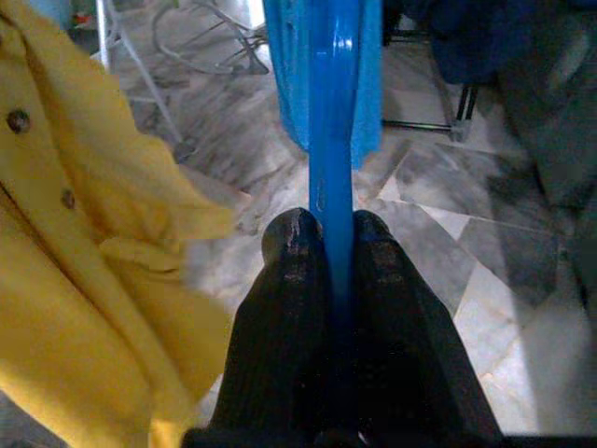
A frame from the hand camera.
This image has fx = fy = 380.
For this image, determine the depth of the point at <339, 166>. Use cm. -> Roughly 8.7 centimeters.
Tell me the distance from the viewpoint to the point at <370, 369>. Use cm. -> About 6.3 centimeters from the camera.
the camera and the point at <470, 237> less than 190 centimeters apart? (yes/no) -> Yes.
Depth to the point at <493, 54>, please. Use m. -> I'd say 0.570 meters.
